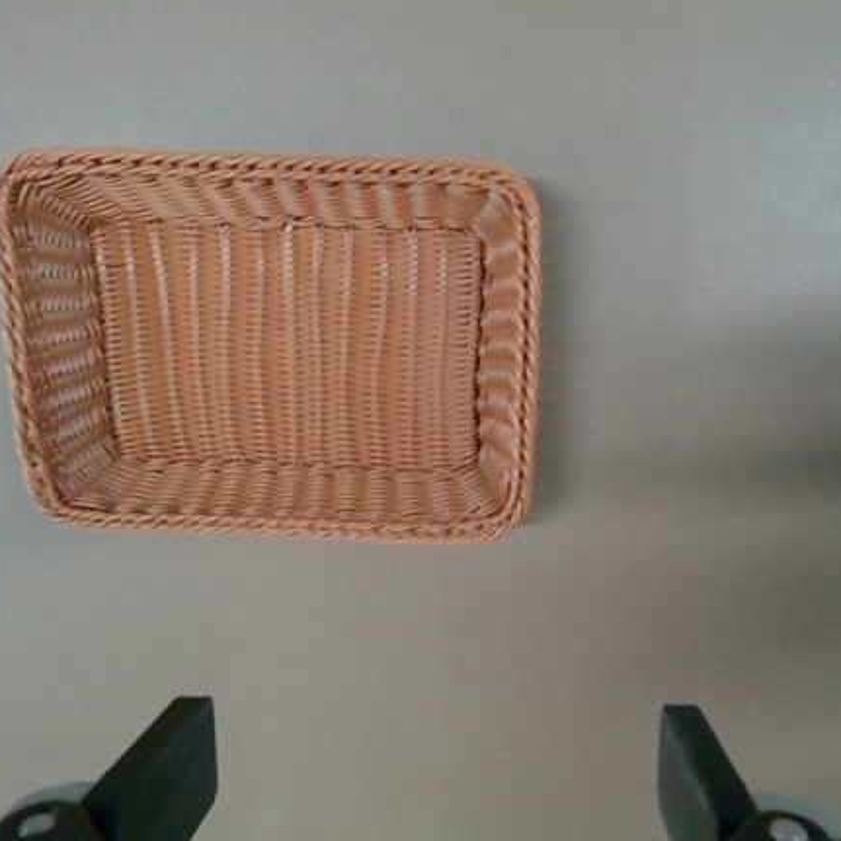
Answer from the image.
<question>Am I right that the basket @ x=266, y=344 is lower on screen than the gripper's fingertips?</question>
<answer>no</answer>
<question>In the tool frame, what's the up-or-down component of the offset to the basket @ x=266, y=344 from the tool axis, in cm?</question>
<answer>11.1 up</answer>
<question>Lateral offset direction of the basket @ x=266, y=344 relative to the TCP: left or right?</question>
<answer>left</answer>
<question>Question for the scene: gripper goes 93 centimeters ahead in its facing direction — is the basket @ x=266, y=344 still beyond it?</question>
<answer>no</answer>
